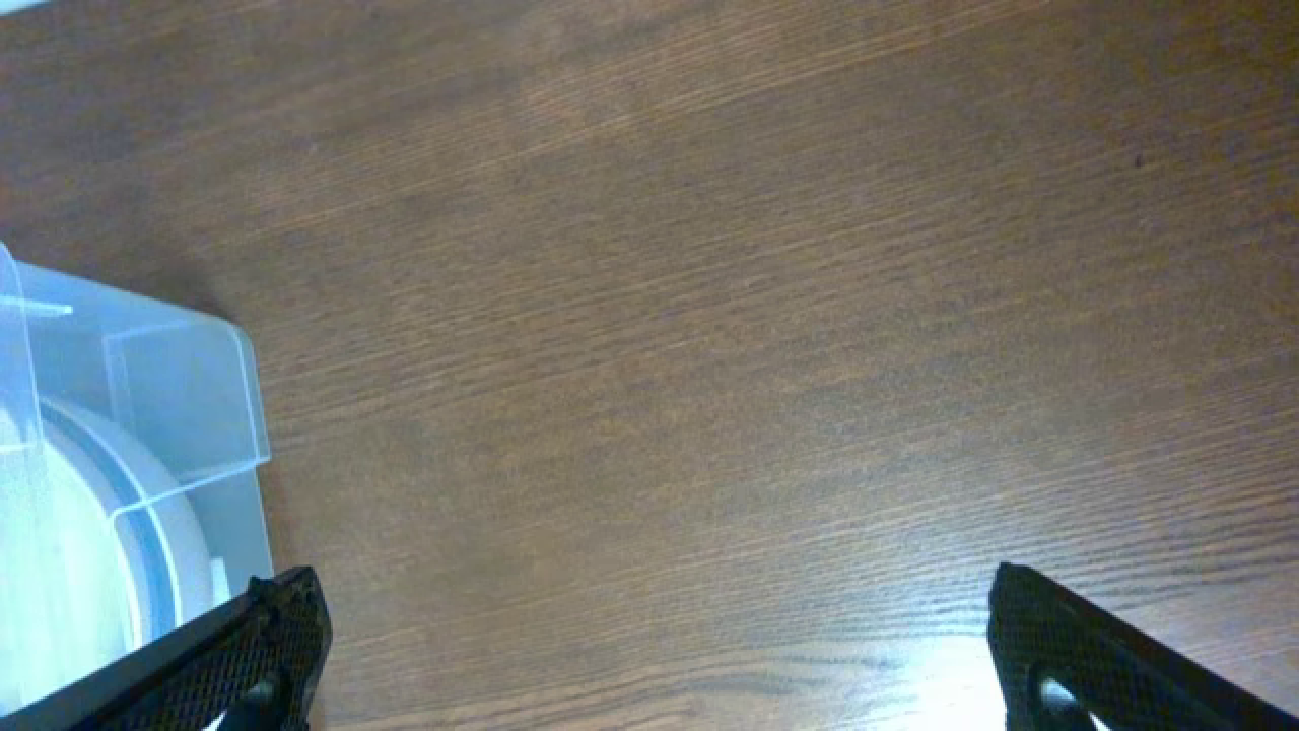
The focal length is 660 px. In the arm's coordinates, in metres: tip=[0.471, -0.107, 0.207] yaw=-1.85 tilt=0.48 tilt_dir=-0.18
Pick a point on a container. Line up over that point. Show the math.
Container: pixel (84, 494)
Where the gripper would land: (668, 460)
Offset right in the picture ≈ -0.223 m
Offset up in the picture ≈ -0.010 m
Picture right, in the arm's axes = (cos(yaw), sin(yaw)) = (cos(-1.85), sin(-1.85)) = (-0.276, -0.961)
Picture up, in the arm's axes = (-sin(yaw), cos(yaw)) = (0.961, -0.276)
Move = offset right · picture right + offset up · picture up = -0.223 · (-0.276, -0.961) + (-0.010) · (0.961, -0.276) = (0.052, 0.217) m
Target = tip + move = (0.471, -0.107) + (0.052, 0.217) = (0.523, 0.110) m
Length of the move = √(0.052² + 0.217²) = 0.223 m
Lined up before moving (within 0.02 m)? 0.223 ≥ 0.02, so no
